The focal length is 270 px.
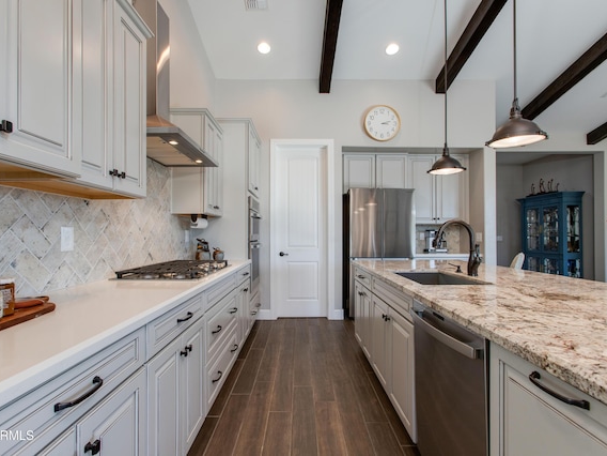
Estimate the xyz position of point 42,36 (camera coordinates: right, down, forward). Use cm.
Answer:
(-87, -64, 89)

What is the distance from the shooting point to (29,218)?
1.21 meters

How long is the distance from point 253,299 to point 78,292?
6.71 ft

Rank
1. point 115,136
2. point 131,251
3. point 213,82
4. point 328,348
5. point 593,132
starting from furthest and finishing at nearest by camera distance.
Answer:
point 593,132
point 213,82
point 328,348
point 131,251
point 115,136

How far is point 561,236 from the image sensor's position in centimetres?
507

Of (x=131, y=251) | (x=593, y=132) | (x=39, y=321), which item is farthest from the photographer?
(x=593, y=132)

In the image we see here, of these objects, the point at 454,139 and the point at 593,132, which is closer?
the point at 454,139

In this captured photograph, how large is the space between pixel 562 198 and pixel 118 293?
6.84 m

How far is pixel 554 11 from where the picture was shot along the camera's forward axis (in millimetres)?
3129

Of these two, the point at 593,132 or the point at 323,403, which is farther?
the point at 593,132

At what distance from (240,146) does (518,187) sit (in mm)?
6323

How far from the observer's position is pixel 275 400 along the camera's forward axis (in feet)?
6.44

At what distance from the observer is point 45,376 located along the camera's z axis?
1.93 ft

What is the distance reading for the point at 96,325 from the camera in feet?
2.82

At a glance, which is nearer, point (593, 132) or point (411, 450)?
point (411, 450)

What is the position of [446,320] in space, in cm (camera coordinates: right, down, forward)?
(59, 38, 113)

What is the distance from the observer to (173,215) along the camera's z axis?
8.45ft

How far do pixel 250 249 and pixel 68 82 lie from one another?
87.3 inches

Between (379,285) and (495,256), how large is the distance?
292cm

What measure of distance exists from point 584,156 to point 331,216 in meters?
5.24

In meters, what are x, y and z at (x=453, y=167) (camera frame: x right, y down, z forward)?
(1.30, -0.52, 2.35)

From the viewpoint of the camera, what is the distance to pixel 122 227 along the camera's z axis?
1831mm

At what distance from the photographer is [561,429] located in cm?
65
